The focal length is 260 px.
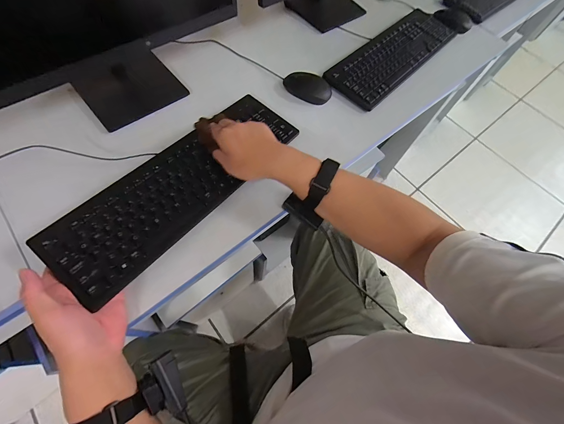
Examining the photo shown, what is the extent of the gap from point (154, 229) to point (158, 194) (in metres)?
0.058

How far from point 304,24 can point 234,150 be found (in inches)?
21.15

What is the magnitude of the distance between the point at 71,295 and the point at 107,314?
4.8cm

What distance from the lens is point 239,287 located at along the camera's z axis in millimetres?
1101

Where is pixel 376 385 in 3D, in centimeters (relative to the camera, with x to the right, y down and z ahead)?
(10.2, 18.8, 28.4)

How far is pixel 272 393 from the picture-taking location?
1.356ft

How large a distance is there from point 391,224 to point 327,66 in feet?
1.614

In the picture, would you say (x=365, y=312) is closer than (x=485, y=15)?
Yes

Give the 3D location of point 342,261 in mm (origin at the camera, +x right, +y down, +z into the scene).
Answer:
(141, 114, 607)

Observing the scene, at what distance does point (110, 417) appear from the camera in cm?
27.9

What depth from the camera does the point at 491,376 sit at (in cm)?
21.0

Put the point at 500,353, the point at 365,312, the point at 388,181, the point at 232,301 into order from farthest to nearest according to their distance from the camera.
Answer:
the point at 388,181 > the point at 232,301 > the point at 365,312 > the point at 500,353

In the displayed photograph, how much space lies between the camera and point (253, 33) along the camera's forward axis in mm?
707

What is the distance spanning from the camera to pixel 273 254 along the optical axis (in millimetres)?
1191

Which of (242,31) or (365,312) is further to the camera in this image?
(242,31)

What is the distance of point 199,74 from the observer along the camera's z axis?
58.0 cm

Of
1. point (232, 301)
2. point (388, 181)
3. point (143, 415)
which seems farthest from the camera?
point (388, 181)

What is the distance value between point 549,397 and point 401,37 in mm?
771

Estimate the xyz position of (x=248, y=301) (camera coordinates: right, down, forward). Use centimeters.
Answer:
(-13.6, 37.3, 109.4)

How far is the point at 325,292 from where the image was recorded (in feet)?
1.874

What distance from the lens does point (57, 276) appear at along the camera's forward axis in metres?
0.332

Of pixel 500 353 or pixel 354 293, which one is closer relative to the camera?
pixel 500 353

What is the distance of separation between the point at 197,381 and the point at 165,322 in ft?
0.630
